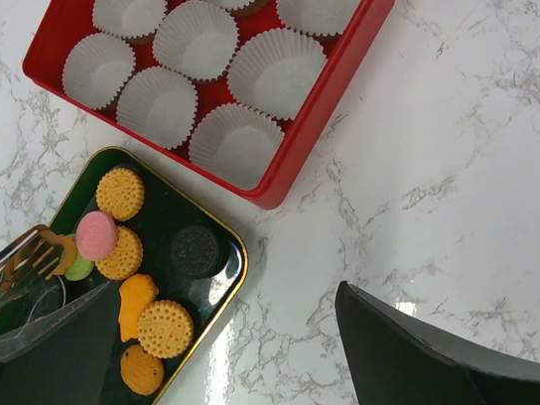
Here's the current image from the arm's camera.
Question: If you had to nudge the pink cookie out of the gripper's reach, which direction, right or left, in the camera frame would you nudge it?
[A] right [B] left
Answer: B

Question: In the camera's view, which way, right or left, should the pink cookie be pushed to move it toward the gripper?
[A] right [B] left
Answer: A

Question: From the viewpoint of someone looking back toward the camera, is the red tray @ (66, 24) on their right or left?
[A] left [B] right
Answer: B

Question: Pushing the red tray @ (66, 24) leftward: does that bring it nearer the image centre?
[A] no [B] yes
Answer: A

